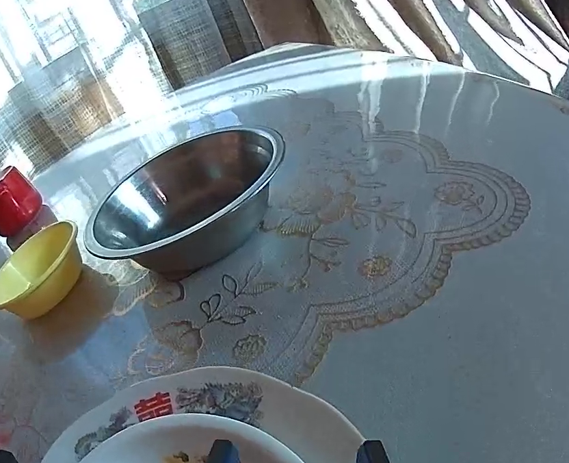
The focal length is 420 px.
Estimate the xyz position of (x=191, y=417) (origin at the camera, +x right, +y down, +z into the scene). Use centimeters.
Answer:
(-4.1, 7.8, 16.5)

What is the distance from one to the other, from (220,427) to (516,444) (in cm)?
13.3

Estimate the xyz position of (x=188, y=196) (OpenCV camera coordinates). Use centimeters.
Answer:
(-8.7, -3.4, 37.8)

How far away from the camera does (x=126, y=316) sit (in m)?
0.30

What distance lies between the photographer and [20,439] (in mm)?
237

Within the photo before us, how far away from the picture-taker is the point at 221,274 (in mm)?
303

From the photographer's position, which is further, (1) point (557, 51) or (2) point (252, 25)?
(1) point (557, 51)

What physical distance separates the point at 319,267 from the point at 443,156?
16.0 cm

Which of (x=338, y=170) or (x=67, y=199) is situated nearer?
(x=338, y=170)

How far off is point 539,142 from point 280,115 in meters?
0.30

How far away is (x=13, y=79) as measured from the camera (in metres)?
0.88

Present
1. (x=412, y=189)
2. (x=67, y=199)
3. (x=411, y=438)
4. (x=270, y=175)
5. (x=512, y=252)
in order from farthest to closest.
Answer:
(x=67, y=199) → (x=412, y=189) → (x=270, y=175) → (x=512, y=252) → (x=411, y=438)

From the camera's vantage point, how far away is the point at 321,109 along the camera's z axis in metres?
0.50

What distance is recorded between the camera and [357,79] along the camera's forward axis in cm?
55.4

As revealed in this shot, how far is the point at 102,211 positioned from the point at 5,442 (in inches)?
8.16

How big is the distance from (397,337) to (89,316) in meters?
0.25

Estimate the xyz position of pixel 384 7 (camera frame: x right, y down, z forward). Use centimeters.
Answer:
(22.3, -54.7, 88.1)

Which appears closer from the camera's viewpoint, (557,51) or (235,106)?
(235,106)

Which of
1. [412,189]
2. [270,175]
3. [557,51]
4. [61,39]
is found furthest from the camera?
[557,51]

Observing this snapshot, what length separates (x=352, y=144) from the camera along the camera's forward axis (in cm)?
40.0

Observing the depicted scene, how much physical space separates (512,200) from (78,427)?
31.4 cm

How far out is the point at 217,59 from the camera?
106.5cm

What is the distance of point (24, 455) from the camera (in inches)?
8.82
